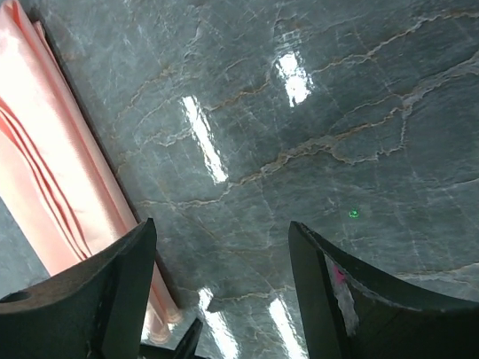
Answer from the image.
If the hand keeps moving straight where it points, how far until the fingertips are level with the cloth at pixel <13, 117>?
114 mm
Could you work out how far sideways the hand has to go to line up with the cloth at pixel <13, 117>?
Left: 149 mm
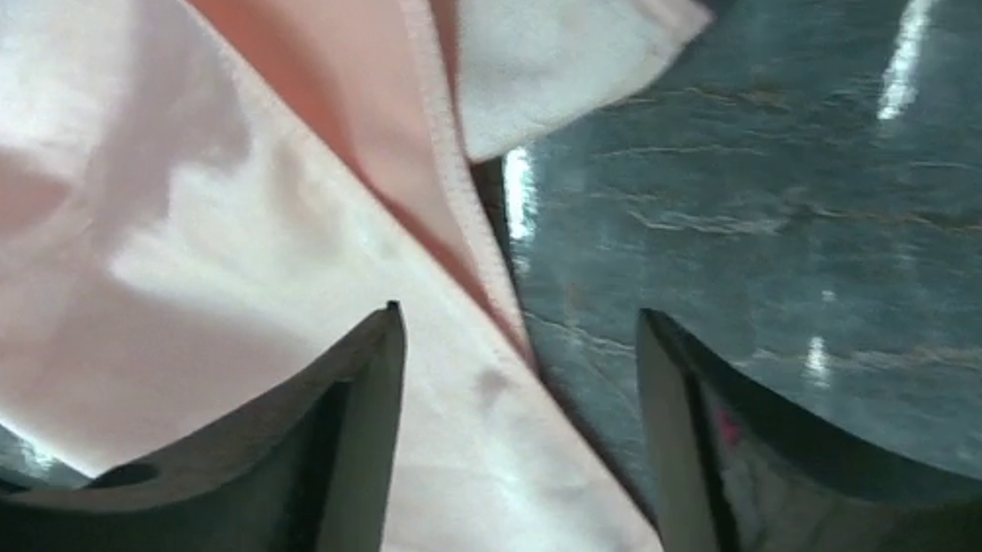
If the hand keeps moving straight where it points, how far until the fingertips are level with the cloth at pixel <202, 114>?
82 mm
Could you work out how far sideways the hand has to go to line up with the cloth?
Left: 90 mm
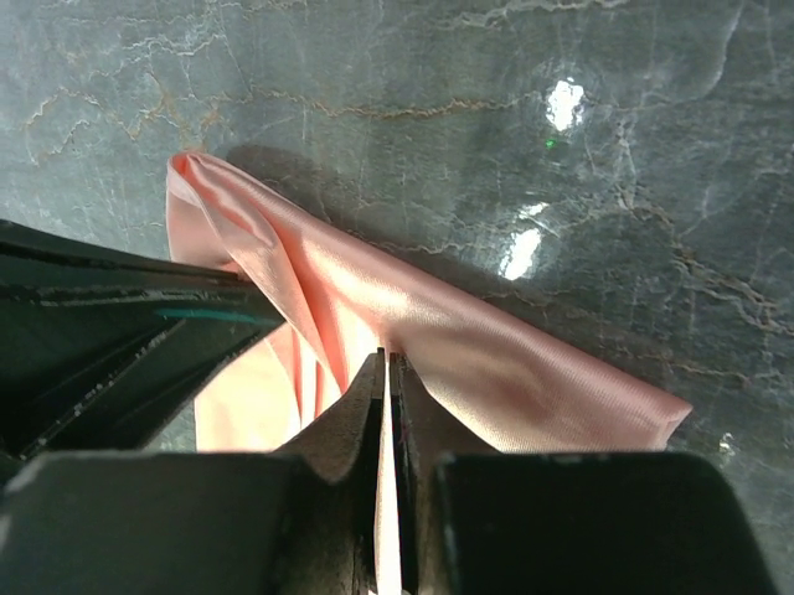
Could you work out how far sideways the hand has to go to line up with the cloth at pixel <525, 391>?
Right: 35 mm
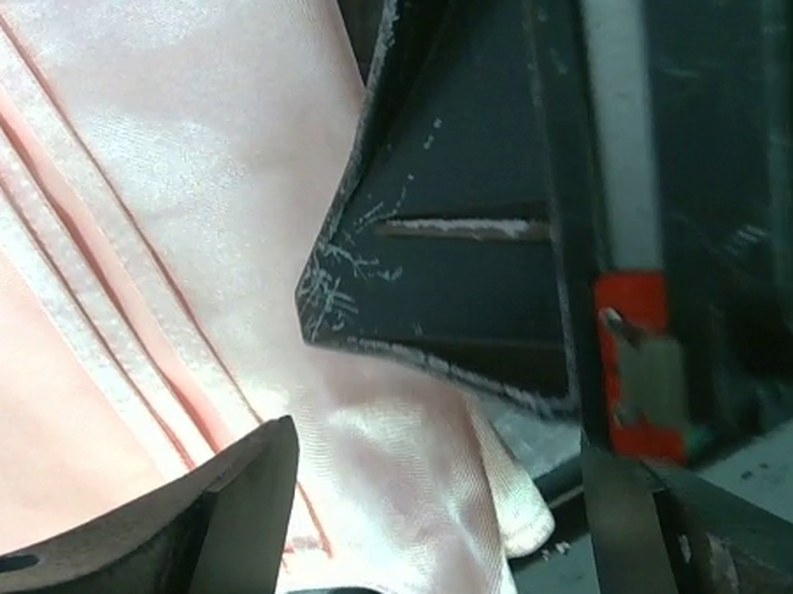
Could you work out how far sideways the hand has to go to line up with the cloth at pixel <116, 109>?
Left: 72 mm
